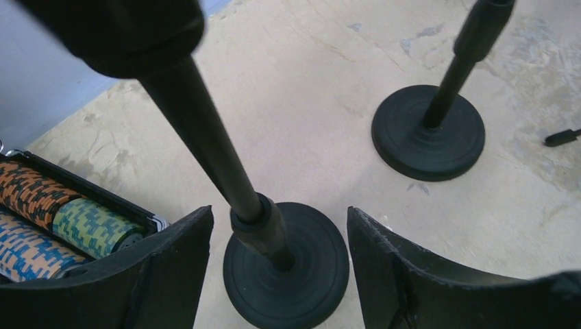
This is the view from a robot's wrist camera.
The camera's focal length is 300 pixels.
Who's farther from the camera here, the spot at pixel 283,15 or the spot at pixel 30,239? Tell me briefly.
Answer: That would be the spot at pixel 283,15.
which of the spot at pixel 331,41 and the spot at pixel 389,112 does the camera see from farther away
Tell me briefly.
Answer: I think the spot at pixel 331,41.
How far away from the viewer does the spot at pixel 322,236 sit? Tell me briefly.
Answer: 256 millimeters or so.
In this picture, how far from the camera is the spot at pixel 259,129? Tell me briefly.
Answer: I'd say 328 millimeters.
